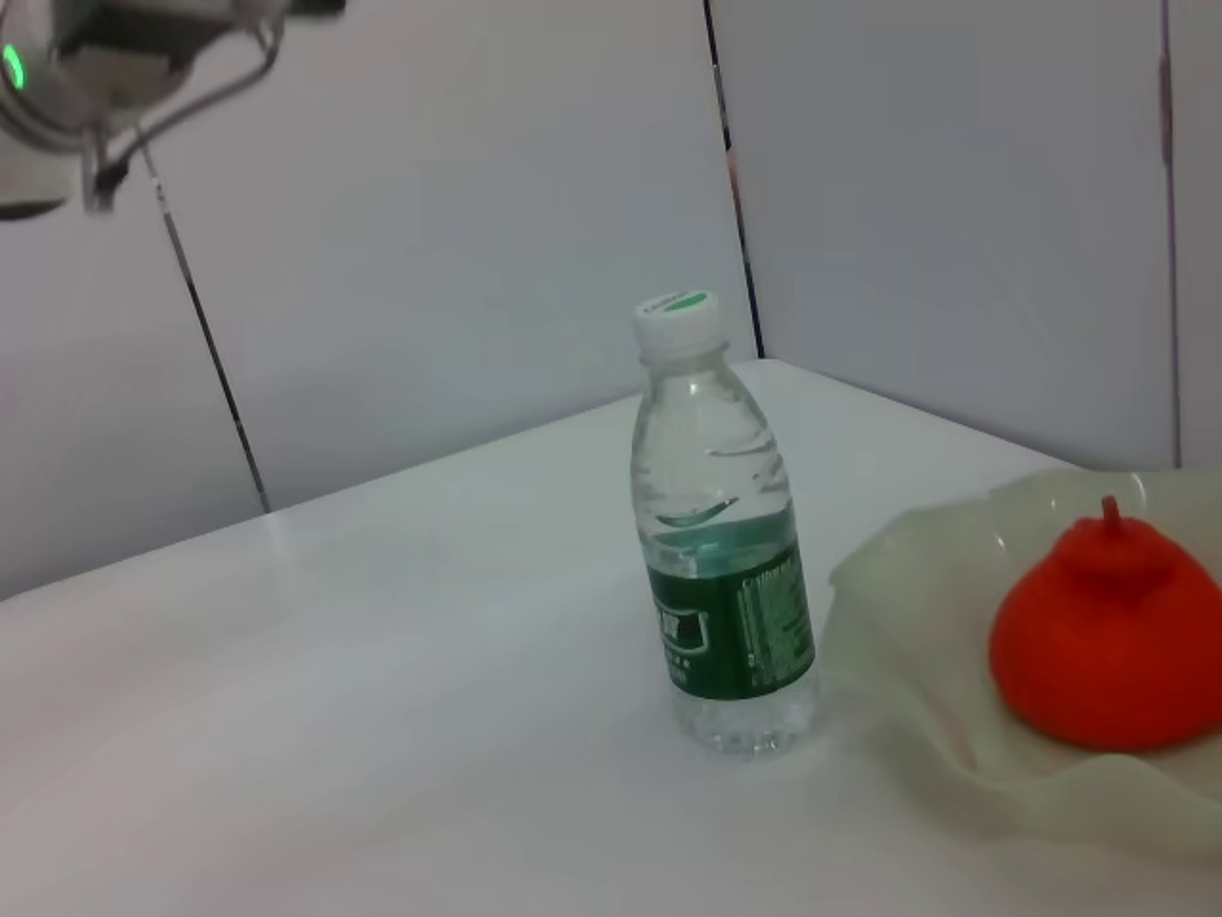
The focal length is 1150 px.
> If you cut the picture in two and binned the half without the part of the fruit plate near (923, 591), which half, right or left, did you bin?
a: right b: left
b
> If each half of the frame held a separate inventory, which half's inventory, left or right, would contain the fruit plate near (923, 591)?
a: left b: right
b
